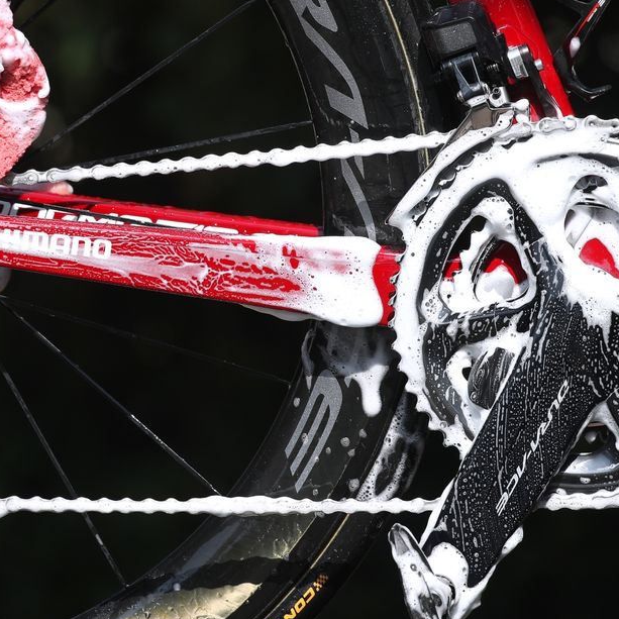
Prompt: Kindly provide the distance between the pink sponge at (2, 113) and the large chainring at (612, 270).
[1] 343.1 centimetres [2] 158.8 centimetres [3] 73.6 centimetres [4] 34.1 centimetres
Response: 4

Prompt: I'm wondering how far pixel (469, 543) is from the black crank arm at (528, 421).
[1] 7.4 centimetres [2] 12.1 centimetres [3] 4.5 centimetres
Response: 1

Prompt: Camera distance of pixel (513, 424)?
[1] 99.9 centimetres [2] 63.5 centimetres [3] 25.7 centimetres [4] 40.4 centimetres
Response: 1

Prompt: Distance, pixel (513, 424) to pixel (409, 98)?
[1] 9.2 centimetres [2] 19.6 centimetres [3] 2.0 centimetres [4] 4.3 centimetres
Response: 2

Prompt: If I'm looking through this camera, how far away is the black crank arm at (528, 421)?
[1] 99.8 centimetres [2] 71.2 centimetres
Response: 1

